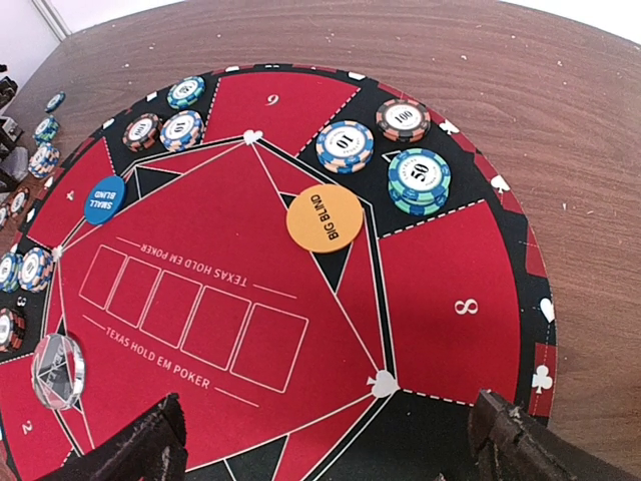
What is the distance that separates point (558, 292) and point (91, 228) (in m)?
0.357

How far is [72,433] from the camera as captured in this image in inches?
6.80

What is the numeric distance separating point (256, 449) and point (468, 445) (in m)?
0.117

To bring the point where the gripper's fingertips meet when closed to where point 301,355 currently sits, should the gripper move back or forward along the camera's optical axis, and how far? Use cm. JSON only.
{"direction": "forward", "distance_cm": 9.2}

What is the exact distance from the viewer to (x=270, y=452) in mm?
162

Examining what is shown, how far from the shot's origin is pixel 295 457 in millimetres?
159

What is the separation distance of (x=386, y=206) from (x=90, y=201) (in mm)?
253

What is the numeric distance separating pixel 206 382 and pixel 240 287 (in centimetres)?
6.3

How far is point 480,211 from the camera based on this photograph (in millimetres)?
206

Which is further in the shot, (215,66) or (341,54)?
(215,66)

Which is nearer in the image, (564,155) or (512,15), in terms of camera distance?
(564,155)

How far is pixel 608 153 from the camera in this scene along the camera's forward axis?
0.214m

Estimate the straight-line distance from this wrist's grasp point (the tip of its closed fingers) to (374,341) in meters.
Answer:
0.093

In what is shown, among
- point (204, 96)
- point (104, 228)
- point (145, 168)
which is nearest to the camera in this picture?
point (104, 228)

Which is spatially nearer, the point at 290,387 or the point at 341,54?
the point at 290,387

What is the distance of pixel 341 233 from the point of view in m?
0.209

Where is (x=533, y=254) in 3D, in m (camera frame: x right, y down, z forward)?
(0.132, 0.010, 0.188)

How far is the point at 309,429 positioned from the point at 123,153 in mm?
283

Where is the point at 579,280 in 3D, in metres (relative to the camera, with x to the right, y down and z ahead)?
(0.166, 0.028, 0.178)

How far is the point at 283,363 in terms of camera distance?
0.600ft

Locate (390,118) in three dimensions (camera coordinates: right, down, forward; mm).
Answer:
(47, -87, 235)

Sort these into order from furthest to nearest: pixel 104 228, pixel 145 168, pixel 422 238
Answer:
pixel 145 168 > pixel 104 228 > pixel 422 238

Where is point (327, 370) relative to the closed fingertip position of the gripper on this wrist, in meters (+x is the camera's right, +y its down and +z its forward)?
(-0.001, 0.019, 0.086)

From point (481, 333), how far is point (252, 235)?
154 mm

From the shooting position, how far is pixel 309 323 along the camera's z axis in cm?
19.1

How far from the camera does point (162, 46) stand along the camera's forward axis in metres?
0.365

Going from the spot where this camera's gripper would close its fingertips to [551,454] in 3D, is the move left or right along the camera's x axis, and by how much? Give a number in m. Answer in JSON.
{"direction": "right", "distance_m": 0.048}
